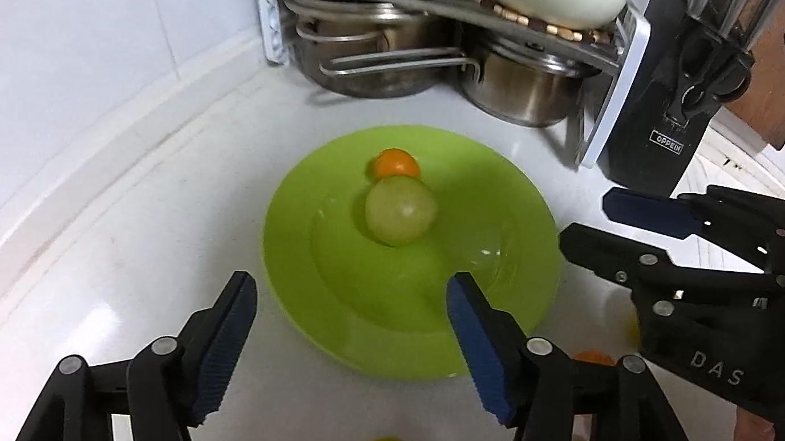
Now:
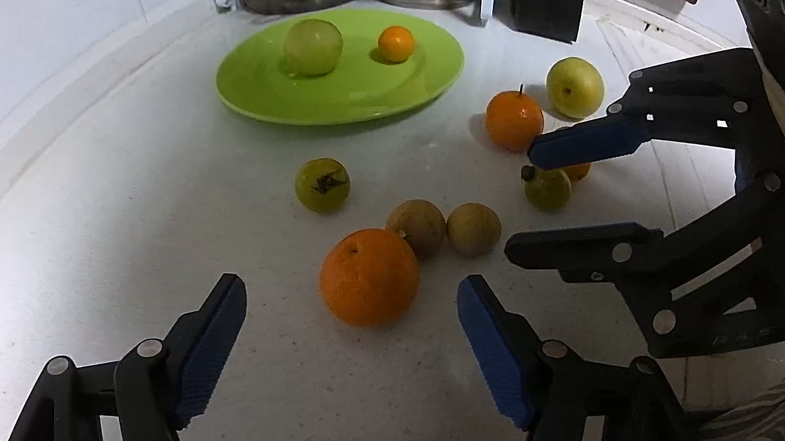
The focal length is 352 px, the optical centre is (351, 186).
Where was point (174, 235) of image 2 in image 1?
out of view
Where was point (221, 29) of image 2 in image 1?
[271, 98]
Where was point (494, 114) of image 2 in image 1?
hidden
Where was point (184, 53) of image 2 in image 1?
[221, 134]
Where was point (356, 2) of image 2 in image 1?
[435, 93]
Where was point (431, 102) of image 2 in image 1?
hidden
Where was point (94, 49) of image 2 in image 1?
[111, 116]
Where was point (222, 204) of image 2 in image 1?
[270, 435]
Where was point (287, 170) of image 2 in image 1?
[344, 410]
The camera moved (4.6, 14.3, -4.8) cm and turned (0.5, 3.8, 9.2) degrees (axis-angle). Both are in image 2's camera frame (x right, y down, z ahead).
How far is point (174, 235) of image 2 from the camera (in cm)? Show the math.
In image 1: out of view, so can't triangulate
Estimated depth ≈ 19.2 cm
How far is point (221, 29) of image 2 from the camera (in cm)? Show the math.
In image 1: (271, 98)
Lens distortion: too large to triangulate
Estimated depth ≈ 43.2 cm
